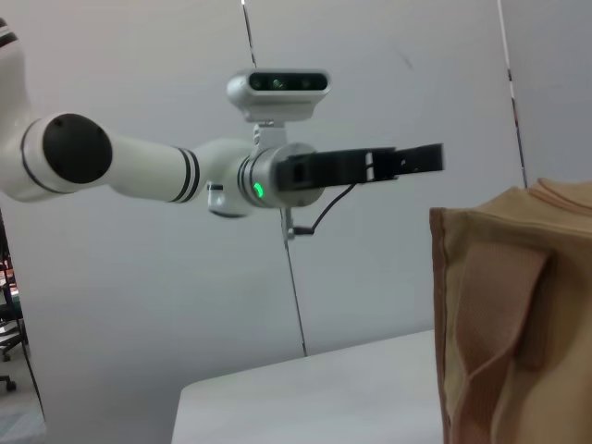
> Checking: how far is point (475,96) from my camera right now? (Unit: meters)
0.912 meters
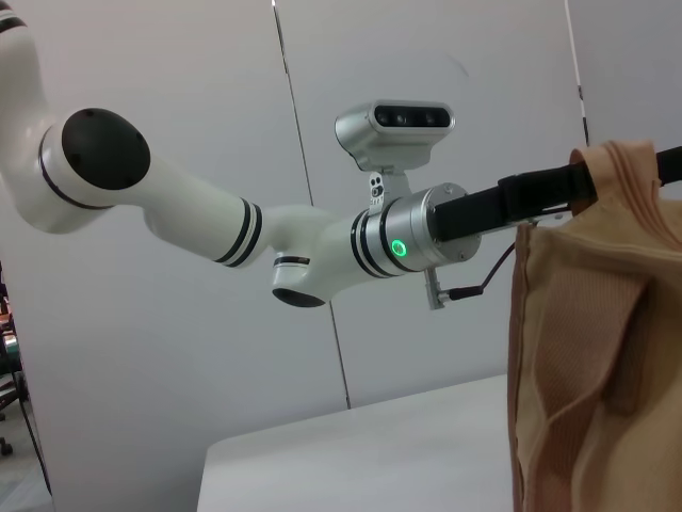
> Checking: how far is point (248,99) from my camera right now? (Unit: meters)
0.854 meters
